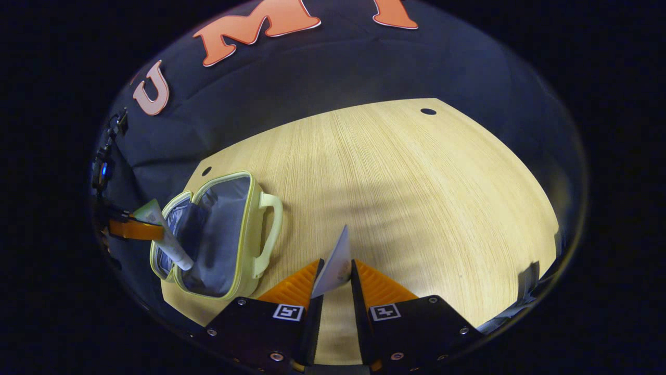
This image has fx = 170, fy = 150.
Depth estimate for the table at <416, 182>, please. 29.7 cm
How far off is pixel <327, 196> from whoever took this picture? 32.9 cm
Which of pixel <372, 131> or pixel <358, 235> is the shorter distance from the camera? Pixel <358, 235>
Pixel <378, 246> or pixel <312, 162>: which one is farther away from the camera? Pixel <312, 162>
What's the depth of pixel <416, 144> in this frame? 36.6 cm
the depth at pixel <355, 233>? 26.5 cm
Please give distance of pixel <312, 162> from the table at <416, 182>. 24.4 cm
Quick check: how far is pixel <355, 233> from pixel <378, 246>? 4.5 cm
